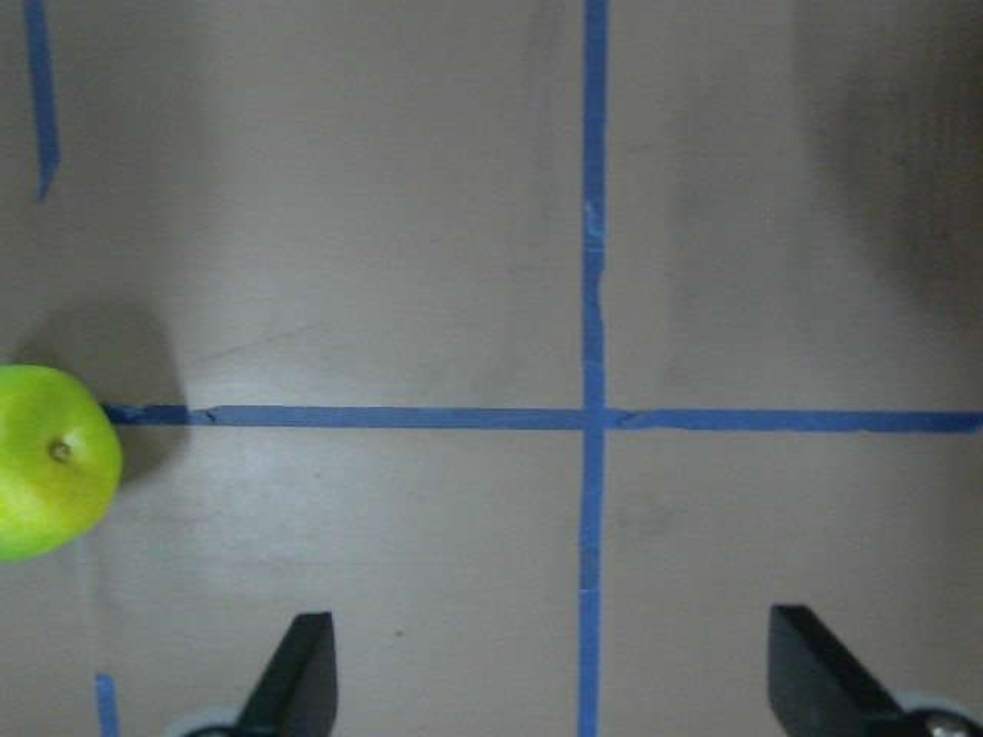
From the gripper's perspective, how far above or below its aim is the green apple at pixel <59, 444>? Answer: 1.4 centimeters up
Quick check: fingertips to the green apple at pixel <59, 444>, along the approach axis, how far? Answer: 12.3 centimeters
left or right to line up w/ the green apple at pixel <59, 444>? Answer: left
